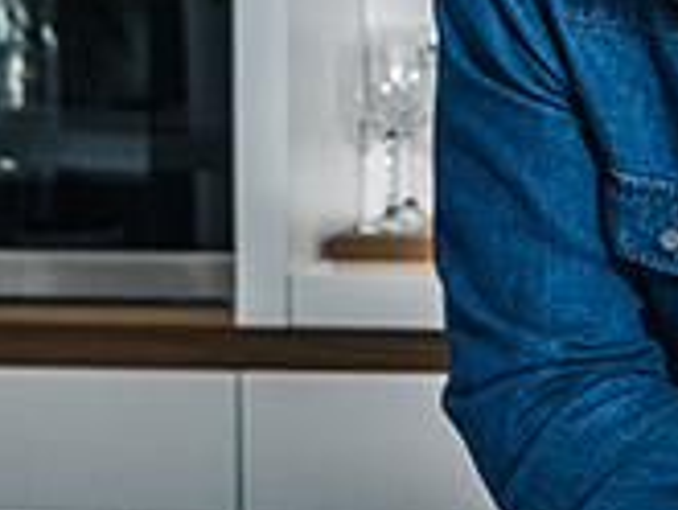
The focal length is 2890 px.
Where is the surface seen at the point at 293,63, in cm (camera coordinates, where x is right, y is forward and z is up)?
(-4, 287, 19)

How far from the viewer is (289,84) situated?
9.36 ft

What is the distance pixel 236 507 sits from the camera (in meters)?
2.87

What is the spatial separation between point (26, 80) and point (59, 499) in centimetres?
41

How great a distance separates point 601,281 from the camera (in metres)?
1.48

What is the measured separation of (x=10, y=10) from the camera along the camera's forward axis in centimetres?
293

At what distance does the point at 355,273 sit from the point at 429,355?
107mm

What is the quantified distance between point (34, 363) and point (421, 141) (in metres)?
0.45

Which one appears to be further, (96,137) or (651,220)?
(96,137)

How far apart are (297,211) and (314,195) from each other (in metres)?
0.08

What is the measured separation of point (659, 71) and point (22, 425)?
1521 mm

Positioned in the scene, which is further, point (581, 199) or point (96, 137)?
point (96, 137)

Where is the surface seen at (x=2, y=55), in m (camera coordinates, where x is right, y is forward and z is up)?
(-0.33, 2.94, 0.20)

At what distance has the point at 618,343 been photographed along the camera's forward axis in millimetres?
1476

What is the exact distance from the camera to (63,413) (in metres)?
2.91

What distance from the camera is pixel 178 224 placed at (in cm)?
290

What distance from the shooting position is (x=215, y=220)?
288 centimetres

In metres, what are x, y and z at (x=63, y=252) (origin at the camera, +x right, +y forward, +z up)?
(-0.27, 2.92, 0.00)

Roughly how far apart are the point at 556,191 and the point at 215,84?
4.68 feet

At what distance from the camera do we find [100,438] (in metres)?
2.90
